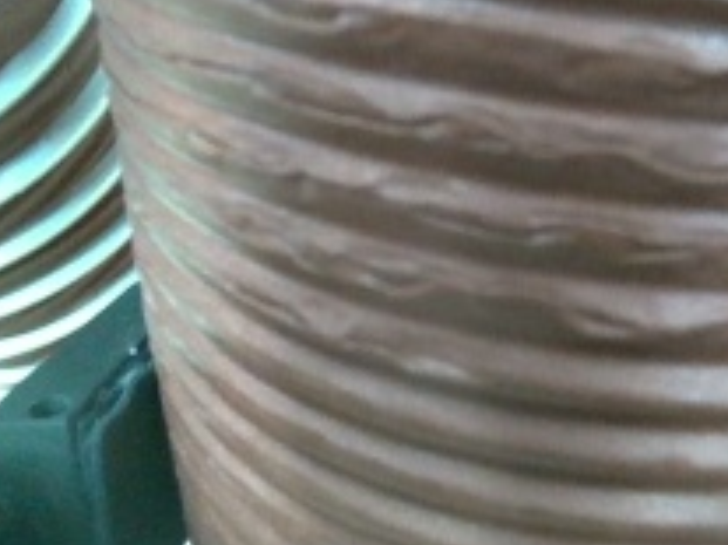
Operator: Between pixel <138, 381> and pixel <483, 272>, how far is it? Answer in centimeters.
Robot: 4.1
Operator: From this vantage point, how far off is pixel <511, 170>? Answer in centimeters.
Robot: 4.4
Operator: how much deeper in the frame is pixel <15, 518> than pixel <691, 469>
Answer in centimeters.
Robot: 2.2
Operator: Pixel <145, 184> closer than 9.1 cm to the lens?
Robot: yes
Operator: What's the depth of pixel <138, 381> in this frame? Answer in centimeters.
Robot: 7.5
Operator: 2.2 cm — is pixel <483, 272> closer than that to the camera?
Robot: no
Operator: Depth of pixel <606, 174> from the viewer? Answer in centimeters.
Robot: 4.3
